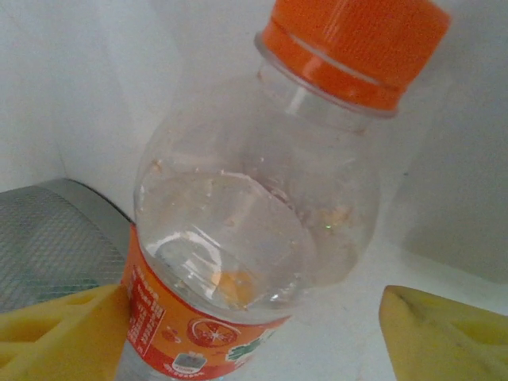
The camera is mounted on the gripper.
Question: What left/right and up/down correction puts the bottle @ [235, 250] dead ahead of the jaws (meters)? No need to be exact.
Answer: Go 0.01m left and 0.03m up.

